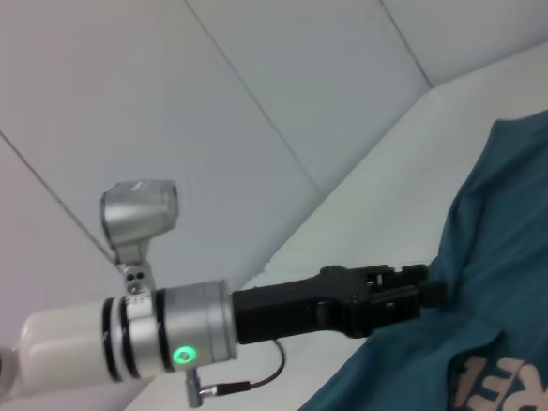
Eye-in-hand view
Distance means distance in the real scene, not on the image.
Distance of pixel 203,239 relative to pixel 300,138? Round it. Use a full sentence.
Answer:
Pixel 203,239 lies at a distance from pixel 300,138 of about 28cm.
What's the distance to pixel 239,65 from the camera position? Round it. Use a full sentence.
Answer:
In this image, the depth of pixel 239,65 is roughly 105cm.
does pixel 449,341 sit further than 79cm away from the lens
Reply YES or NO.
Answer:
NO.
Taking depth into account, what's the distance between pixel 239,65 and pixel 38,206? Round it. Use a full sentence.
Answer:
As the crow flies, pixel 239,65 to pixel 38,206 is 43cm.
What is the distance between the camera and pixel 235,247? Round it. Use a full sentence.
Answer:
Pixel 235,247 sits 102cm from the camera.
